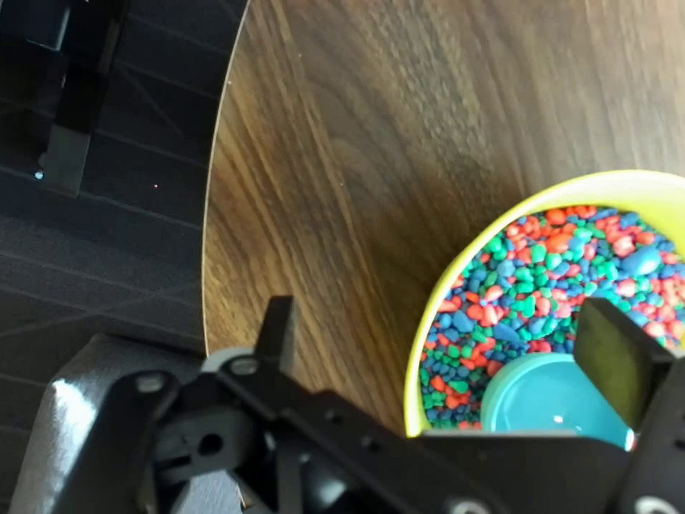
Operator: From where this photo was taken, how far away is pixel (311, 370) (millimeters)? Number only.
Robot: 266
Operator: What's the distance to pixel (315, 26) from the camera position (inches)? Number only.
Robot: 9.1
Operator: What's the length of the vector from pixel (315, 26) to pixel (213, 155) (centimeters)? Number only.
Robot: 7.2
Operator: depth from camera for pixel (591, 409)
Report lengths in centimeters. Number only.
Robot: 22.1
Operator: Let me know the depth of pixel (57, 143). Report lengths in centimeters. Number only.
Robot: 104.4
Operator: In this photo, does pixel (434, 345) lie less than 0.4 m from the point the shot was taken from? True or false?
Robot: true
